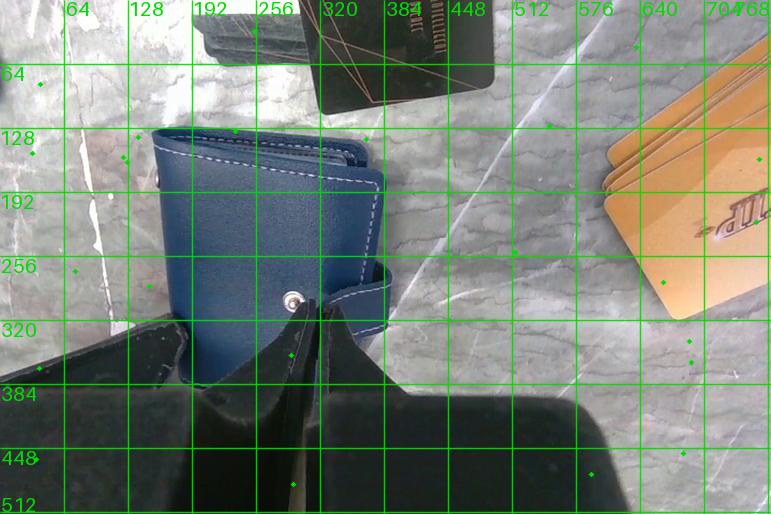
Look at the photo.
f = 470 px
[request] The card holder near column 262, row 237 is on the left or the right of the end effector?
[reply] left
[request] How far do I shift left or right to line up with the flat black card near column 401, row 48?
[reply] 2.4 cm to the right
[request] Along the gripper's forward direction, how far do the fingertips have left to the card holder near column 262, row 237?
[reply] approx. 2.3 cm
